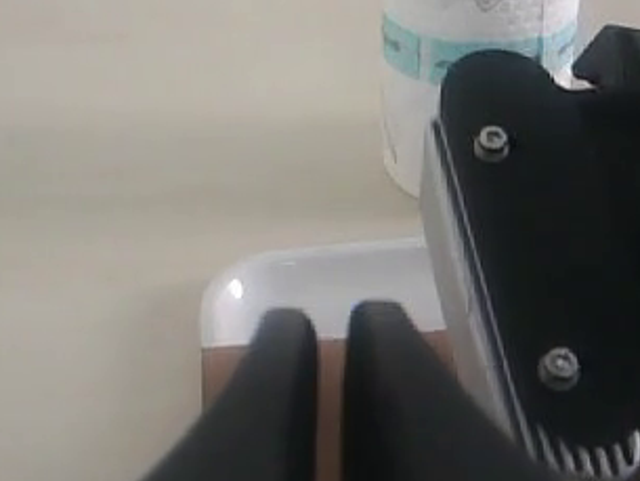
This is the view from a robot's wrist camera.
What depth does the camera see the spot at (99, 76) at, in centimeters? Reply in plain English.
The camera sees the spot at (99, 76) at a depth of 55 centimeters.
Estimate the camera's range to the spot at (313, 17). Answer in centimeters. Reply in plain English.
The camera sees the spot at (313, 17) at a depth of 59 centimeters.
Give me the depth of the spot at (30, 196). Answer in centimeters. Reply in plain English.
The camera is separated from the spot at (30, 196) by 46 centimeters.
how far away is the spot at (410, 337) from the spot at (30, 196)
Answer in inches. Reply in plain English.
The 3D distance between the spot at (30, 196) and the spot at (410, 337) comes to 15 inches.
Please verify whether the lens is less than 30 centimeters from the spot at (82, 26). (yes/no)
No.
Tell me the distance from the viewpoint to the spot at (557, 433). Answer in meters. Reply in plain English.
The range from the camera to the spot at (557, 433) is 0.16 meters.
